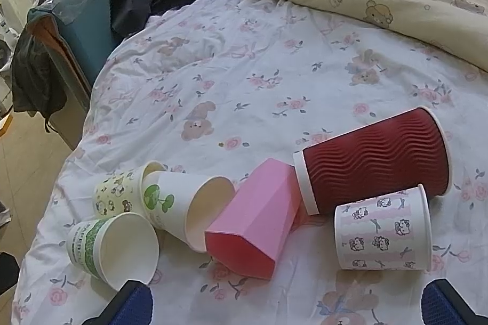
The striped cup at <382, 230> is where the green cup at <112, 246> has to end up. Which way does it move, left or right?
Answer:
right
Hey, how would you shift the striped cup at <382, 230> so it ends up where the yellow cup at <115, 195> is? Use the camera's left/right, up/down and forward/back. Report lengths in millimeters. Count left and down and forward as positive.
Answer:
236, -24, 61
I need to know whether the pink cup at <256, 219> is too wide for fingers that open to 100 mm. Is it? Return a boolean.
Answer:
false
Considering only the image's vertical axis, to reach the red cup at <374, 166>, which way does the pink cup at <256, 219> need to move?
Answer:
up
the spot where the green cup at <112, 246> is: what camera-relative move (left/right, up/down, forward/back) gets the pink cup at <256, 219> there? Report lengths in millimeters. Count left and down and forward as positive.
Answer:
129, 27, 5
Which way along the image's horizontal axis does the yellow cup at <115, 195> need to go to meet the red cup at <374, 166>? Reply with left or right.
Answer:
right
